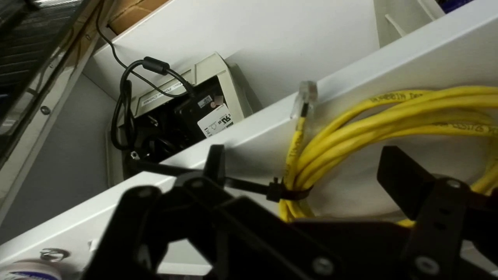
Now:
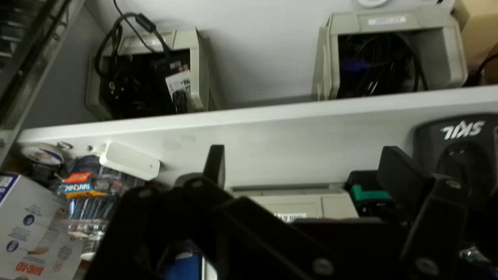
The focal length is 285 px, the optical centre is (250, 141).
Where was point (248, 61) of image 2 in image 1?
[292, 77]
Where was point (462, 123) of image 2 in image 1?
out of view
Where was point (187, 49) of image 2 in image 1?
[214, 78]
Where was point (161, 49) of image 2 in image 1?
[183, 90]
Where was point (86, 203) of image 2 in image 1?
out of view
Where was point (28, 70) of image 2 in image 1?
[0, 156]
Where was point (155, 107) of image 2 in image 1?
hidden
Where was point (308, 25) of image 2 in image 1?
out of view
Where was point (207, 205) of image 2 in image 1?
on the gripper
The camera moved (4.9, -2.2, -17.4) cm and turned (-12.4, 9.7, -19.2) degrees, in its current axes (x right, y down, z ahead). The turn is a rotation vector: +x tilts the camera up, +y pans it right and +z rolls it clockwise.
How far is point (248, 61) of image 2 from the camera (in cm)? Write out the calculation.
Match in image 1: (292, 77)
Lens distortion: small
Without the rotation = (292, 77) rotated by (12.4, -9.7, 19.2) degrees = (276, 21)
Disparity in y = 21 − 61 = -40 px
Pixels from centre = 21 − 141 = -120 px
Depth = (focal length × move down − pixels from centre × move ahead) ÷ disparity = (285 × (-2.2) − (-120) × (-17.4)) ÷ (-40) = (-627 − 2088) ÷ (-40) = -2715 ÷ (-40) = 67.9 cm
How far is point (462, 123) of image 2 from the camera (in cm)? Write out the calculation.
Match in image 1: out of view, so can't triangulate
Depth by eye ≈ 32.5 cm
